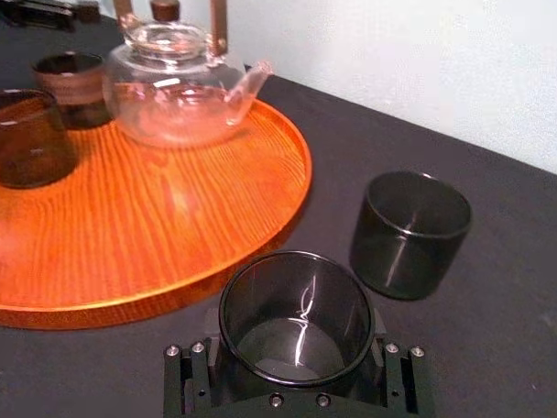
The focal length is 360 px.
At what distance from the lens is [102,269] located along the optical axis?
234 mm

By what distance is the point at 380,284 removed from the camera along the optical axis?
22.8 centimetres

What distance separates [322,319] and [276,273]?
0.120 ft

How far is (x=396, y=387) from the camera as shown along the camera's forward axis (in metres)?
0.14

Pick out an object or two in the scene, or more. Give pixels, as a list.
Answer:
- dark glass (296, 318)

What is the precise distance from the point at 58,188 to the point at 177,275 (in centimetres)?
14.7

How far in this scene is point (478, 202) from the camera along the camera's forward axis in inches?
12.48

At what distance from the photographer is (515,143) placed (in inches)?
15.16

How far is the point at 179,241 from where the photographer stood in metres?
0.26

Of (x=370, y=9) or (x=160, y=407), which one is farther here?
(x=370, y=9)

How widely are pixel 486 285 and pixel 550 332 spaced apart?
4.3 centimetres

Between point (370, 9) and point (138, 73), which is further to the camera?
point (370, 9)

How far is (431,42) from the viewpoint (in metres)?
0.39

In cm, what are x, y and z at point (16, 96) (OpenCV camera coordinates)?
(-22.3, -9.6, 30.5)

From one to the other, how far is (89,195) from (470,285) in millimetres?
295

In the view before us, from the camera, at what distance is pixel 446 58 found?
389 mm

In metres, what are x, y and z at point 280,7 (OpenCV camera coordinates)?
(0.003, -0.273, 0.488)

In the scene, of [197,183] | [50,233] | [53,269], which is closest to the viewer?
[53,269]
